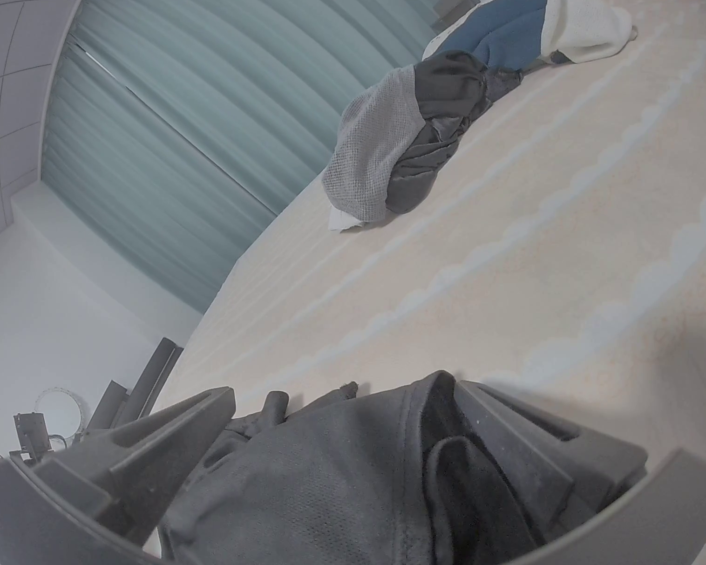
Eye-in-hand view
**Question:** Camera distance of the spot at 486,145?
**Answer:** 20.7 cm

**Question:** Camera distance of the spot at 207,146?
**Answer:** 129.3 cm

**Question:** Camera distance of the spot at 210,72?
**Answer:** 98.9 cm

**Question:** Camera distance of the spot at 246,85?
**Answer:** 106.9 cm

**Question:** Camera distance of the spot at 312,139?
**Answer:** 130.8 cm

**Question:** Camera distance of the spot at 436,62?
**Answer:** 22.8 cm

